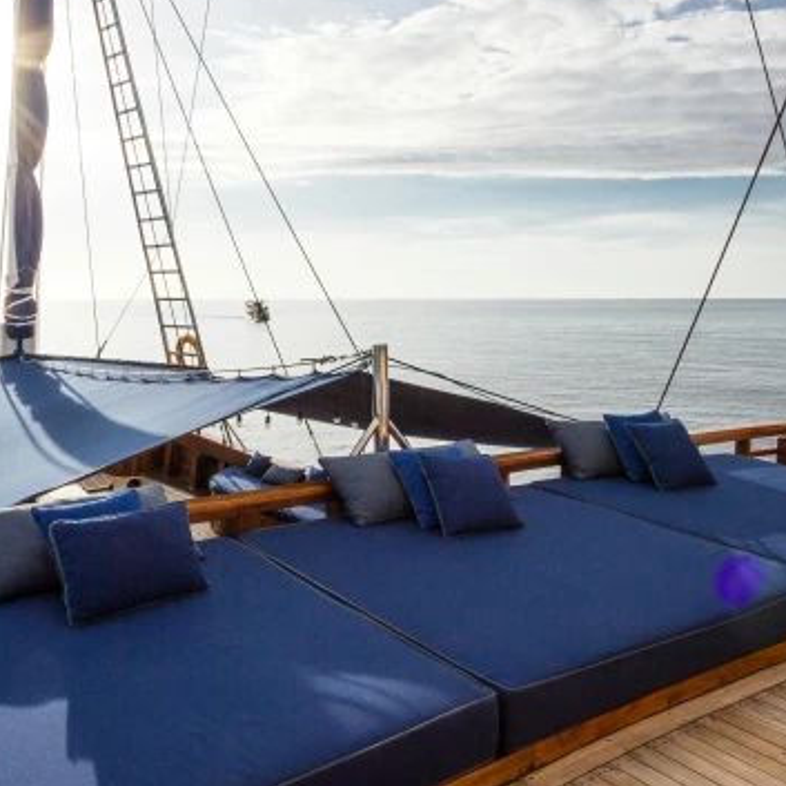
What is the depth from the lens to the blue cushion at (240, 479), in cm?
450.8
